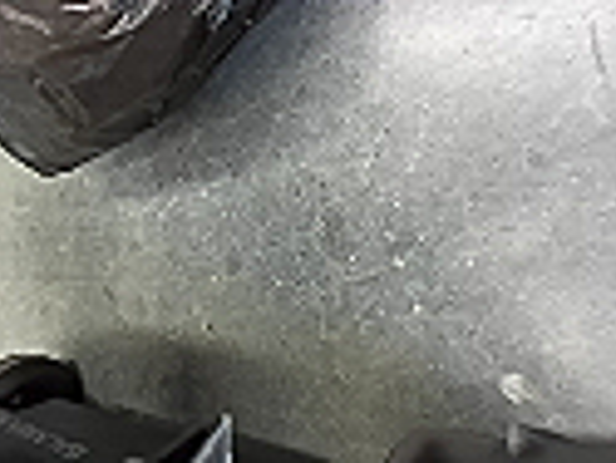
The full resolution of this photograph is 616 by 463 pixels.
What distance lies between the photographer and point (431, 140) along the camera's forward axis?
322 mm

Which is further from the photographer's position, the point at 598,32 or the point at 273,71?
the point at 273,71

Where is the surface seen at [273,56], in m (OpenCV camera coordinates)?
(-0.031, -0.156, 0.397)

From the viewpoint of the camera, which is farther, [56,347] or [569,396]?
[56,347]

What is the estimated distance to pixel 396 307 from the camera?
0.345 meters

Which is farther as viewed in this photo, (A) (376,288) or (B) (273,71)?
(B) (273,71)

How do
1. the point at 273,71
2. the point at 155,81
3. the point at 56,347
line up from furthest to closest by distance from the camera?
the point at 56,347
the point at 273,71
the point at 155,81

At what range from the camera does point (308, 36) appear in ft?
1.234

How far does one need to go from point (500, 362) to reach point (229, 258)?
0.261m

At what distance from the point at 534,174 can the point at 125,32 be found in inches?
10.92

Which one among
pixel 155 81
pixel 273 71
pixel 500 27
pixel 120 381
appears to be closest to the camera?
pixel 500 27

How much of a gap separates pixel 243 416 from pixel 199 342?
91 millimetres

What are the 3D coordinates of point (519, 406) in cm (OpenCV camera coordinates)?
(14.2, 11.8, 29.8)

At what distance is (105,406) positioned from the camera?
59.9cm

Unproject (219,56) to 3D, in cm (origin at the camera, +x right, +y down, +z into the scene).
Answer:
(-7.3, -14.4, 36.6)

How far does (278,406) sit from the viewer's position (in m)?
0.422

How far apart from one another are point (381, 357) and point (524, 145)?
18.9 cm

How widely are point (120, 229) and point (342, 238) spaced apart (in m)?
0.318

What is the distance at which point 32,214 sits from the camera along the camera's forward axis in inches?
27.17

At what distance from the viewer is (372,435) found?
0.364m

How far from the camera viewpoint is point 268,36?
0.399 meters

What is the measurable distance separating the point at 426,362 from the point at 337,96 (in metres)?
0.221

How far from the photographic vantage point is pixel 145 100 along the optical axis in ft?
1.163
